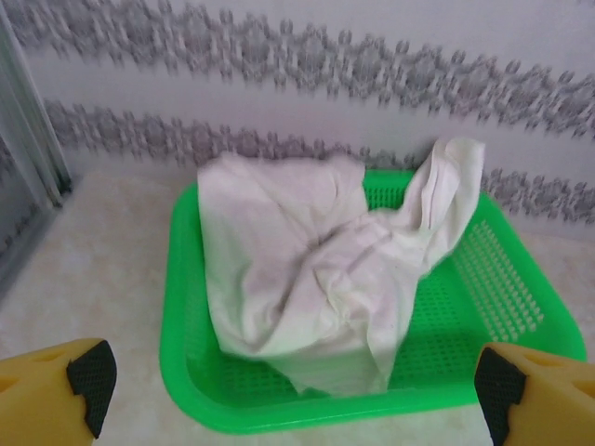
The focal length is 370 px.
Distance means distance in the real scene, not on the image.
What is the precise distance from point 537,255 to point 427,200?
0.231 metres

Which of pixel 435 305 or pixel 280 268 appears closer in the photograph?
pixel 280 268

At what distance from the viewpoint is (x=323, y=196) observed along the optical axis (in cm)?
40.9

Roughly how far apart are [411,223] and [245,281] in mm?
219

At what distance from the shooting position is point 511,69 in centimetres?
38.0

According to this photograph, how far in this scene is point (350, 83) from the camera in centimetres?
40.3

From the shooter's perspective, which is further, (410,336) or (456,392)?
(410,336)

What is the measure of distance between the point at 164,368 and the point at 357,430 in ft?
0.646

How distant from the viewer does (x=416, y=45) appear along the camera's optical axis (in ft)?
1.208

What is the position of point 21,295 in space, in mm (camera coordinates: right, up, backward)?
(-286, -74, -383)

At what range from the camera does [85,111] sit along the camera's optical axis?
445 mm

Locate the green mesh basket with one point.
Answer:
(178, 317)

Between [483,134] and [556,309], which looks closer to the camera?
[556,309]

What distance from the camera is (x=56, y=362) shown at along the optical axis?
7.7 centimetres

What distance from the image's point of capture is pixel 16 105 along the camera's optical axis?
1.384 ft

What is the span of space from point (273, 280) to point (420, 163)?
0.253 metres

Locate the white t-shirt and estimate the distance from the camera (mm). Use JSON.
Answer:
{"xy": [307, 280], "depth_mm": 369}

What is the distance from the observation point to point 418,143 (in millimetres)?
454

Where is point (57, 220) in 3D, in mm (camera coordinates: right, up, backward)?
(-291, 7, -450)
